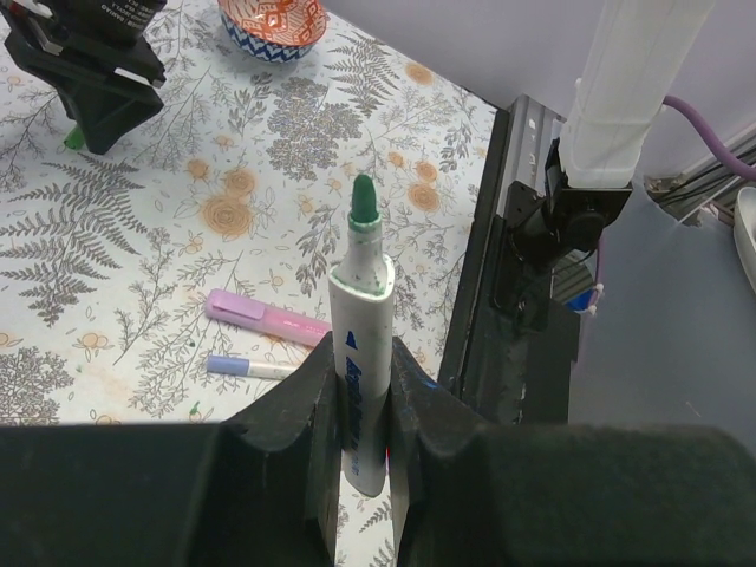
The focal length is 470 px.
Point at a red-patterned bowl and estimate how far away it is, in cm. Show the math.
Position in the image: (277, 30)
Endpoints: (228, 31), (324, 31)
Size in pixels = 324 - 228 = 96 px
Actual size ≈ 10.5 cm
Distance = focal length · actual size / size in pixels = 470 · 10.5 / 96 = 51.4 cm
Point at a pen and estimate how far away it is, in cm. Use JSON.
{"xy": [221, 365], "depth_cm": 35.0}
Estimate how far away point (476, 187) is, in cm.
56.5
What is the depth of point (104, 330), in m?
0.336
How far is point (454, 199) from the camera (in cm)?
54.1
